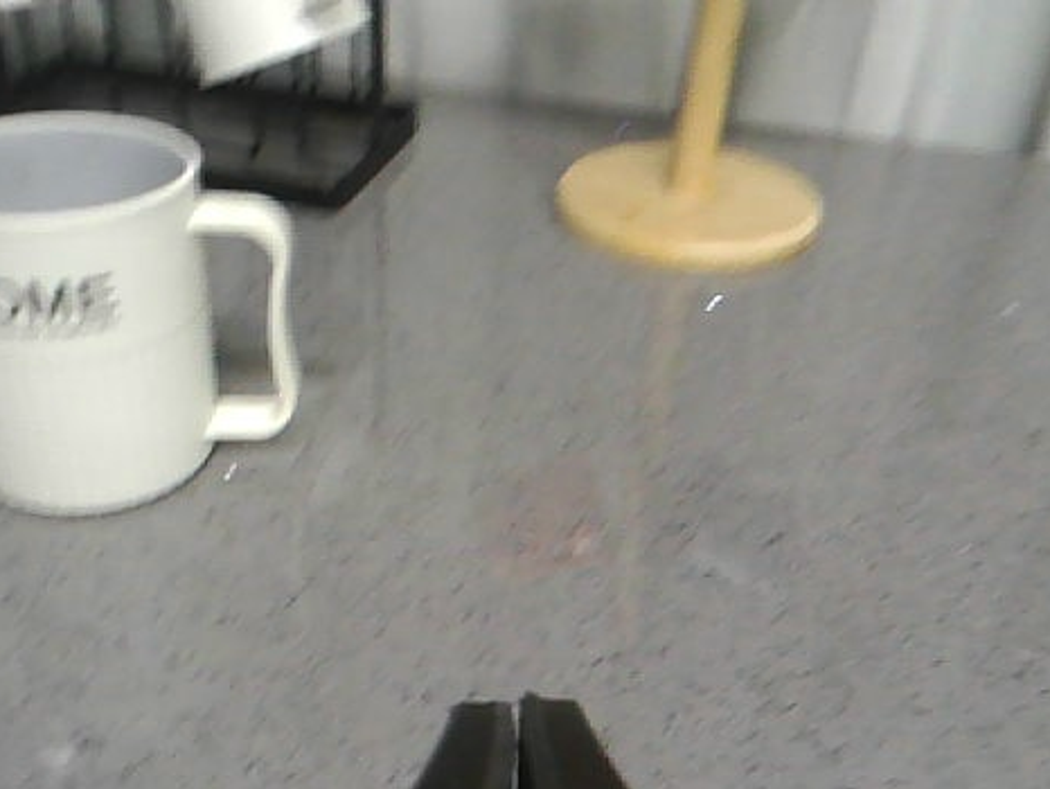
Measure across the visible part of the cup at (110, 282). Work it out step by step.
Actual span ≈ 12.4 cm
Edge pixels: (69, 114), (163, 492)
Span in pixels = sqrt((163 - 69)^2 + (492 - 114)^2) = 390 px
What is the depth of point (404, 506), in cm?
36.7
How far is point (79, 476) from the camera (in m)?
0.343
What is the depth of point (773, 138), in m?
0.676
